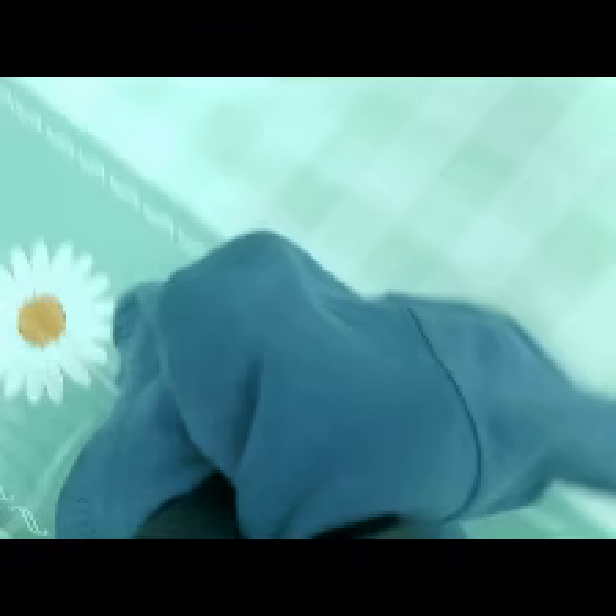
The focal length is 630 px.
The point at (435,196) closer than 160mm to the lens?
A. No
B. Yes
A.
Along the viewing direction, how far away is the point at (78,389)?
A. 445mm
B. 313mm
A.
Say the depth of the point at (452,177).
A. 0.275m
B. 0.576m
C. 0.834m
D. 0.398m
D.
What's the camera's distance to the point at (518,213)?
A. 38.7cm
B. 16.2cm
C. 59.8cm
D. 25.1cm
A.
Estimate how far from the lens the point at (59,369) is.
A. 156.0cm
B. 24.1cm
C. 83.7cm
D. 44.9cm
D.
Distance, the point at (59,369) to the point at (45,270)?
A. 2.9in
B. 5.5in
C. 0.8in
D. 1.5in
A.
